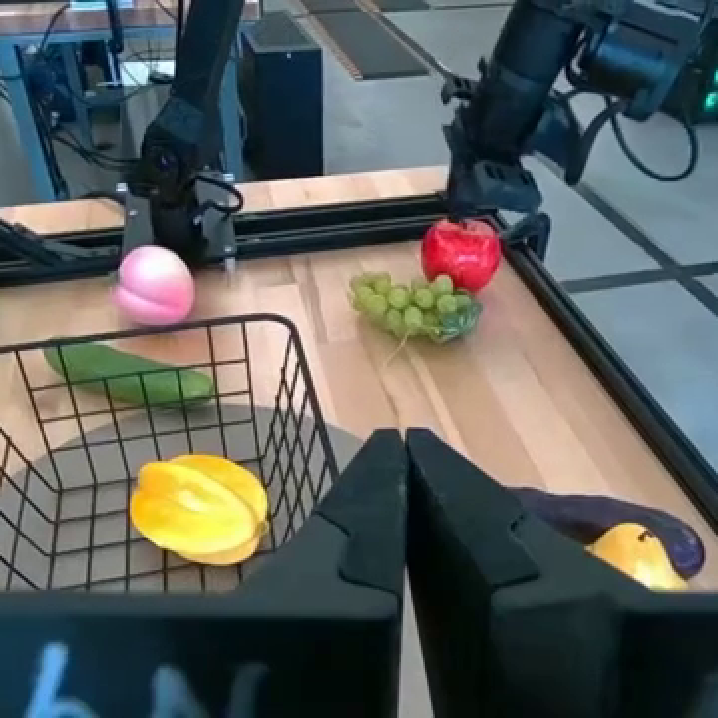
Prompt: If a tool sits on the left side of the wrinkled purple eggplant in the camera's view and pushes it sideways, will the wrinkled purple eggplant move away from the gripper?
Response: yes

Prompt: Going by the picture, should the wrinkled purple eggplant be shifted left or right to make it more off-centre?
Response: right

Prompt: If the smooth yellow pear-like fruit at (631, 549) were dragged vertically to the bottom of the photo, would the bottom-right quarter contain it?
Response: yes

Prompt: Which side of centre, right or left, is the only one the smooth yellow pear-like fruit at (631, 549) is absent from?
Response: left

